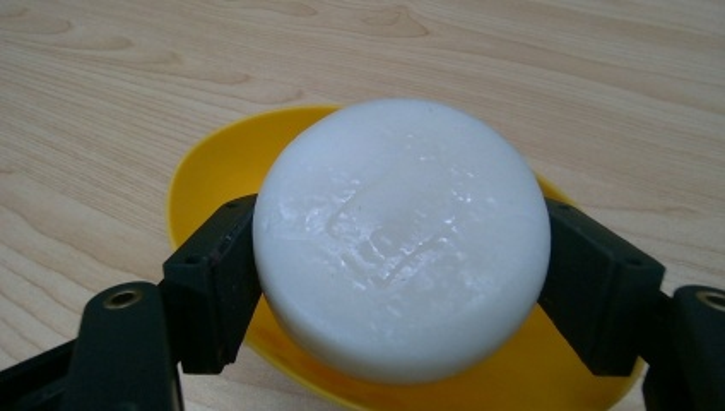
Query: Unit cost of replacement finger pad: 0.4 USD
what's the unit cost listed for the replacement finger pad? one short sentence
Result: The replacement finger pad is listed at 0.4 USD per unit.
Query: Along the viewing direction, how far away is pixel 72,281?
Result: 6.3 inches
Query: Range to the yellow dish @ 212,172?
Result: 4.7 inches
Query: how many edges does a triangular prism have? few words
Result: Nine edges
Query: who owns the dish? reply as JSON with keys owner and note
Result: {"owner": null, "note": "can't tell from the photo"}
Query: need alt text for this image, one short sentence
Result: A gripper holds a round white bar over a yellow dish.
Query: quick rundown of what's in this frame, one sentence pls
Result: Two dark gripper fingers are on either side of a round white object that looks like a bar of soap, above a yellow dish on a light wood-grain surface.
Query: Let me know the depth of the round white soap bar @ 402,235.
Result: 2.9 inches
